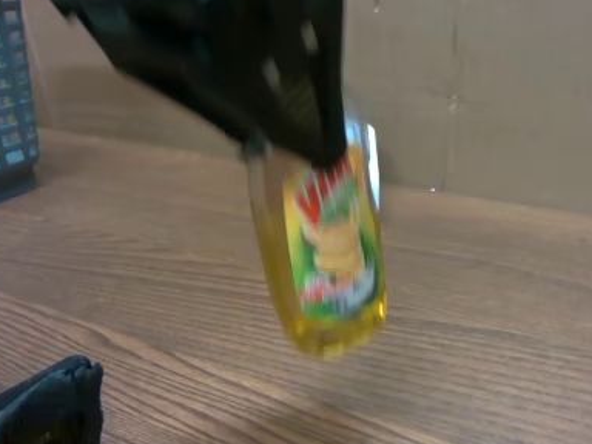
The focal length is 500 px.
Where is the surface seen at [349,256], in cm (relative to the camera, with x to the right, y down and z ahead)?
(2.7, 1.7, 24.5)

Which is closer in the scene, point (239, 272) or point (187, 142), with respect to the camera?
point (239, 272)

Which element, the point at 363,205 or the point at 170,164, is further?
the point at 170,164

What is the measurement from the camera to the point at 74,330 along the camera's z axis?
0.429 metres

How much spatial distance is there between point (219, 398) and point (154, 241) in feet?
0.817

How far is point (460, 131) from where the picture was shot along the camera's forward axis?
0.591 metres

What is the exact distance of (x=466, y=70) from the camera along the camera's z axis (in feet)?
1.828

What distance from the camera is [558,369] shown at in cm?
34.1

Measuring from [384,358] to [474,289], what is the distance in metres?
0.123

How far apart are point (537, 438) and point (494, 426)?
0.086ft

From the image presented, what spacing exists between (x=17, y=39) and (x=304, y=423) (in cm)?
55.8

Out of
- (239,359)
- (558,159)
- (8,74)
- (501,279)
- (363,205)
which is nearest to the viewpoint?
(363,205)

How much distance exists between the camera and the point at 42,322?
44.3 centimetres

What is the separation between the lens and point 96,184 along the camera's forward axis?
2.351 ft

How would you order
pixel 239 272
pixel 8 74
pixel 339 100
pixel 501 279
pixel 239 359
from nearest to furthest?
pixel 339 100
pixel 239 359
pixel 501 279
pixel 239 272
pixel 8 74

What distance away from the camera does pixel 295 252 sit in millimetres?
237

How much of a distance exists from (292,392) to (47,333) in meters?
0.211

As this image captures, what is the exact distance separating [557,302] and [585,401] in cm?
11.1

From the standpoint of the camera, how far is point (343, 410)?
0.330 metres

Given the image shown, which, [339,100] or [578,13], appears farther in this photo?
[578,13]

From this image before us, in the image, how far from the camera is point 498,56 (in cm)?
53.1

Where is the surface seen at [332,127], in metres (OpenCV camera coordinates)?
(0.016, -0.040, 0.208)

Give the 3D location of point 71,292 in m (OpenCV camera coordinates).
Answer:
(-0.196, 0.062, 0.480)
